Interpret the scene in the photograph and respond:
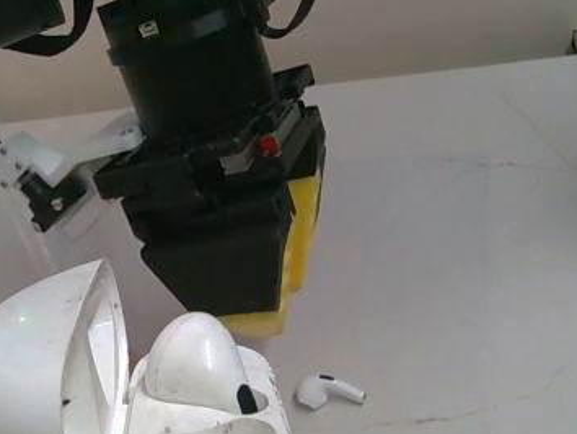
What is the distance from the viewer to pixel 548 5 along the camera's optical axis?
665mm

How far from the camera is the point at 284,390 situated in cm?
33.2

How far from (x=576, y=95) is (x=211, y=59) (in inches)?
16.36

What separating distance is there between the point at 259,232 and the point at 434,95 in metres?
0.415

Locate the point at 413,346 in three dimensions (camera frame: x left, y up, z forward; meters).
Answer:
(-0.065, -0.069, 0.344)

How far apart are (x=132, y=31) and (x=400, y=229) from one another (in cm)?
25.8

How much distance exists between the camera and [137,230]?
247 mm

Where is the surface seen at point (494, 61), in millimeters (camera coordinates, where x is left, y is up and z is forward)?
(-209, 159, 700)

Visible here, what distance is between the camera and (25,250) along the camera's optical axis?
503 mm

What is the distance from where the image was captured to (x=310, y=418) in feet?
1.029

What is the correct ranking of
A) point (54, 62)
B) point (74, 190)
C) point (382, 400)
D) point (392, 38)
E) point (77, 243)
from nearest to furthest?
point (74, 190) → point (382, 400) → point (77, 243) → point (392, 38) → point (54, 62)

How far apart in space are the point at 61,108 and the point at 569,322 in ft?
2.238

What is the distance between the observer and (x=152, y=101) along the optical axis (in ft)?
0.780

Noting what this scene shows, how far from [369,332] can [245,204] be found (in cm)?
15.5

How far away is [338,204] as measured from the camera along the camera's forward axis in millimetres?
477

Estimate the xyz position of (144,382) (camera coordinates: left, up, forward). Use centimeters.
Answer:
(1.9, -2.1, 8.0)

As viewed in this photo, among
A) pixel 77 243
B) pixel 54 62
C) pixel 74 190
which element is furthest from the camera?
pixel 54 62

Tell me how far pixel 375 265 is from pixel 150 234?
19.4 centimetres

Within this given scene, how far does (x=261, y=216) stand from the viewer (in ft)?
0.772

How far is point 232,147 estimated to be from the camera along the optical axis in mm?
216

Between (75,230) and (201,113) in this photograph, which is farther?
(75,230)

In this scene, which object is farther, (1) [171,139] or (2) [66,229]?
(2) [66,229]

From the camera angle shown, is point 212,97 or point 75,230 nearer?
point 212,97
